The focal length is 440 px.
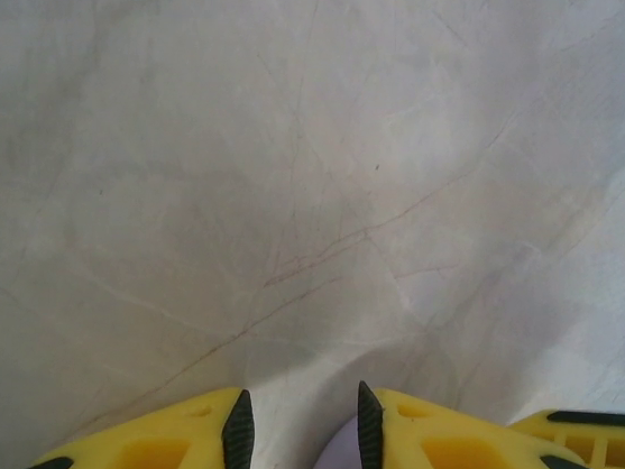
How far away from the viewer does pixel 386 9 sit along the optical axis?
9.9 centimetres

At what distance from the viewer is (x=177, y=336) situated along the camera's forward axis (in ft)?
0.267

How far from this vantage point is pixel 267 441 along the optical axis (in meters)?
0.099

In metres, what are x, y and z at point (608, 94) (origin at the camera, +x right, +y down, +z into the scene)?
(0.115, -0.054, 0.174)

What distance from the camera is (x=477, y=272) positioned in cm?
13.9

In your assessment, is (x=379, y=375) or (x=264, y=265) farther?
(x=379, y=375)

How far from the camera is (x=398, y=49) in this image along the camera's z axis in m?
0.103

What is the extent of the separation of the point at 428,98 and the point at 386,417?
77 mm

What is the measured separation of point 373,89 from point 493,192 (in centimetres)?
5.9

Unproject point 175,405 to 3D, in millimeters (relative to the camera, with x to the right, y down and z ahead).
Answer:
(-25, 32, 80)

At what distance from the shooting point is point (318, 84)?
0.298 ft

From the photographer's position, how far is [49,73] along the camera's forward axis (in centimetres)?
6.2

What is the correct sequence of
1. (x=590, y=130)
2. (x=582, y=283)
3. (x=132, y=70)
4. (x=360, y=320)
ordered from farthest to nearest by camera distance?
1. (x=582, y=283)
2. (x=590, y=130)
3. (x=360, y=320)
4. (x=132, y=70)

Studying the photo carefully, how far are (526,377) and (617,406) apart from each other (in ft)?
0.424

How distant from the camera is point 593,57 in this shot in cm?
16.0

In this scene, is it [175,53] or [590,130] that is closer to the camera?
[175,53]

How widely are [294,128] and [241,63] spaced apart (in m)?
0.016

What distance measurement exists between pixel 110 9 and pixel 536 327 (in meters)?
0.173

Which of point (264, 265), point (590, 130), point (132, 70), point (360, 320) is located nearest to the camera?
point (132, 70)

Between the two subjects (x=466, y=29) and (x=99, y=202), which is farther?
(x=466, y=29)

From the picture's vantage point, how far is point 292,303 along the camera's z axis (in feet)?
0.316

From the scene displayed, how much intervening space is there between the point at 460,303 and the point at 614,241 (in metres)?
0.118

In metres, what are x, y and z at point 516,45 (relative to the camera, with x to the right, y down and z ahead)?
(0.060, -0.055, 0.131)
